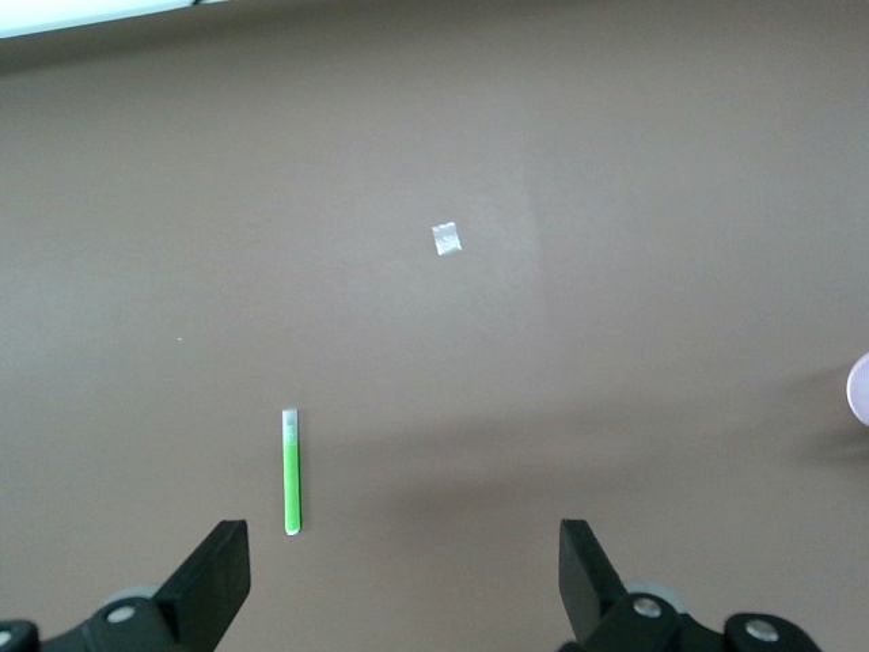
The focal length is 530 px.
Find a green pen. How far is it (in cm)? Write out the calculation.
Location: (291, 414)
Opposite edges: (290, 409), (293, 534)
Apparent span = sqrt((293 - 290)^2 + (534 - 409)^2) = 125 px
Real span ≈ 13.2 cm
Depth = focal length * real span / apparent span = 530 * 13.2 / 125 = 56.0 cm
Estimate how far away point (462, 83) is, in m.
0.538
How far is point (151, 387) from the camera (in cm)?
56.2
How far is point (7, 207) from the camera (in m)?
0.565
